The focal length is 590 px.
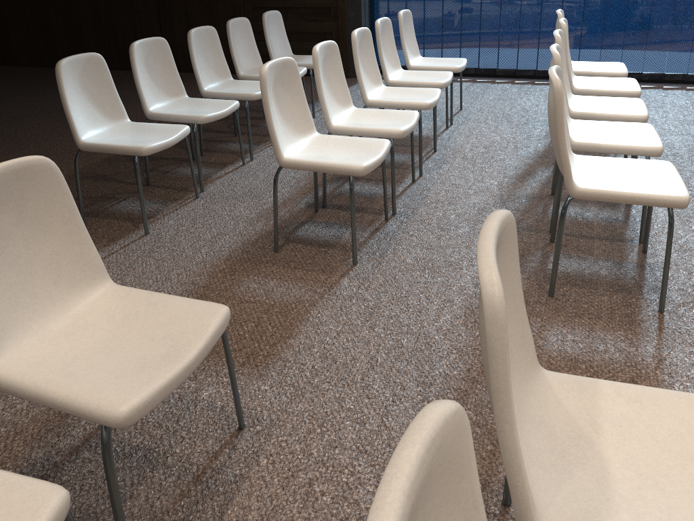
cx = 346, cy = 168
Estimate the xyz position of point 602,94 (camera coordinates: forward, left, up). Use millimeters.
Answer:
(3882, -1672, 483)

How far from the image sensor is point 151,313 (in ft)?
5.31

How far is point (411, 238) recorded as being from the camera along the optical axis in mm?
3007

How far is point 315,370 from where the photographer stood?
2.08 meters

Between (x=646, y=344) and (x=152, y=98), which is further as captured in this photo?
(x=152, y=98)

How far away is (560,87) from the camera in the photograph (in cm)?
226

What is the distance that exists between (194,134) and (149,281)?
1.15 metres

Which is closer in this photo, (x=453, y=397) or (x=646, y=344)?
(x=453, y=397)

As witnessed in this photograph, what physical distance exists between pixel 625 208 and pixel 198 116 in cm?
250

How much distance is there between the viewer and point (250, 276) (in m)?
2.70

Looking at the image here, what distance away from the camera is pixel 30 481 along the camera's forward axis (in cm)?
110

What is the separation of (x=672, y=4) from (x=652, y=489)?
5.81 meters

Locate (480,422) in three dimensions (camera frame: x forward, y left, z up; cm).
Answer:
(183, -41, -78)

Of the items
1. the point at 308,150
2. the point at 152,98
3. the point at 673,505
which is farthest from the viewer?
the point at 152,98

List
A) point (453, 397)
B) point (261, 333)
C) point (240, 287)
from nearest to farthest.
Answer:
point (453, 397) < point (261, 333) < point (240, 287)

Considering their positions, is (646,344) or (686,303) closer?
(646,344)

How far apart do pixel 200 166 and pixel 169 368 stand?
235 cm

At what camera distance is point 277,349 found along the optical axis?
220 centimetres

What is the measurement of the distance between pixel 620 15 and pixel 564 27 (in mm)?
2531

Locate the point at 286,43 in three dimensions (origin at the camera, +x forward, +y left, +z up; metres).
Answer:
(5.57, 0.57, 1.17)

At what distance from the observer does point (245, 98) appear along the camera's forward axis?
412 cm

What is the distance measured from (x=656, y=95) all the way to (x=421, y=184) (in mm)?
3206

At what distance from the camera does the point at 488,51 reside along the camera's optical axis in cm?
647
